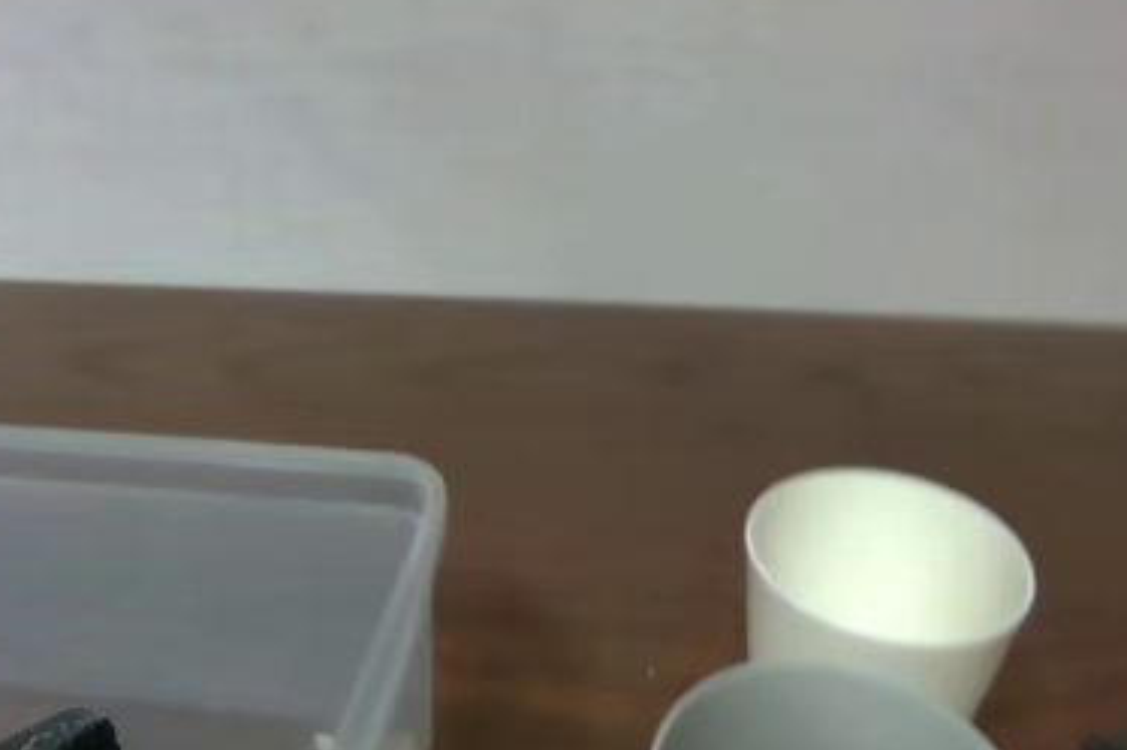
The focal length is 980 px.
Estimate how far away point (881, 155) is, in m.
0.549
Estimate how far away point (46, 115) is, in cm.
58.1
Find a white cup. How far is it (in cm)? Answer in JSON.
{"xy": [893, 573], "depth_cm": 30.2}
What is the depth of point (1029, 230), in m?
0.562
